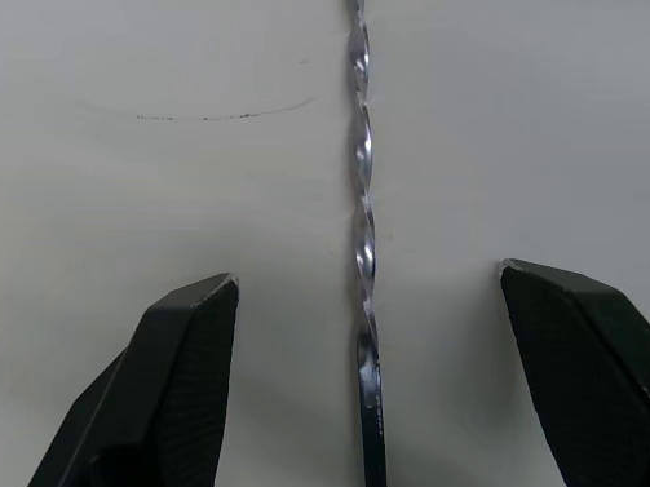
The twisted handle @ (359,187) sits 10.4cm from the camera.
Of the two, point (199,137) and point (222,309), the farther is point (199,137).
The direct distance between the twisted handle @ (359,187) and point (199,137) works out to 3.6cm.
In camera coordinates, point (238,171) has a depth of 10.7cm.
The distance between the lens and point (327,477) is 9.3cm.
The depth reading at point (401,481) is 9.3cm.
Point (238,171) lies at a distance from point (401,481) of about 6.8cm.
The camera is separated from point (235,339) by 10.0cm.
